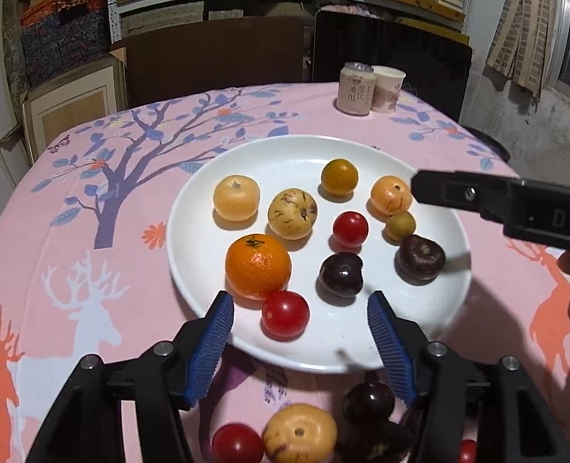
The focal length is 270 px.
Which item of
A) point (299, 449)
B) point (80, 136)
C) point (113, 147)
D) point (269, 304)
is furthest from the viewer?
point (80, 136)

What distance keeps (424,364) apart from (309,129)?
385 mm

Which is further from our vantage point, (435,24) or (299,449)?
(435,24)

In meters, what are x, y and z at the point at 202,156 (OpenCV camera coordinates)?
(-0.109, -0.098, 0.333)

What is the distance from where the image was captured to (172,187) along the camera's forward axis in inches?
11.20

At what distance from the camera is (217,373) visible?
159mm

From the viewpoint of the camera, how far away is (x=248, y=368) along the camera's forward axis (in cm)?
16.2

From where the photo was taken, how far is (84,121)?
91.8 centimetres

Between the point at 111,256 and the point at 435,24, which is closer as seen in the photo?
the point at 111,256

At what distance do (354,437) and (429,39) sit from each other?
1598 millimetres

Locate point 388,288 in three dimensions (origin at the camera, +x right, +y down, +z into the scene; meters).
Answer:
(0.082, 0.046, 0.200)

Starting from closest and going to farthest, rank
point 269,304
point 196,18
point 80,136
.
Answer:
point 269,304 → point 80,136 → point 196,18

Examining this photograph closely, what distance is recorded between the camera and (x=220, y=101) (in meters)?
0.464

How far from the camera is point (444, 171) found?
4.56 inches

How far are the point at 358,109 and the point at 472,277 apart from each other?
35.2 cm

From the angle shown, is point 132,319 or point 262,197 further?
point 262,197

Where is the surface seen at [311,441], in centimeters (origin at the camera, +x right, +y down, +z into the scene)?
(1.2, 10.9, 10.7)

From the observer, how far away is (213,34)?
0.925 meters

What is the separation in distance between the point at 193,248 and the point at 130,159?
22.4 centimetres

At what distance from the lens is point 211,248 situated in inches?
8.59

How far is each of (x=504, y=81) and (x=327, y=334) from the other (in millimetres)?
1727

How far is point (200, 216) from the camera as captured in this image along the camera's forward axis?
0.231m

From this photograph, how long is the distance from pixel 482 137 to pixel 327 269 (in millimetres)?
1589
